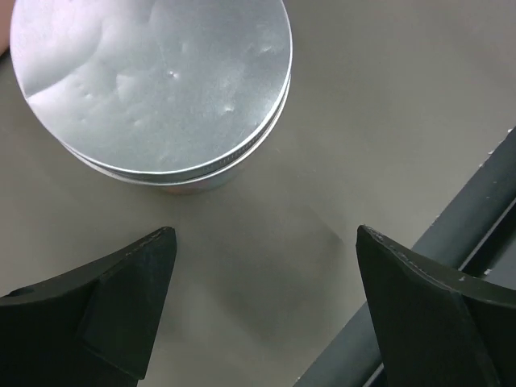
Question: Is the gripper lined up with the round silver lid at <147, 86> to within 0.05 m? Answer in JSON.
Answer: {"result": false}

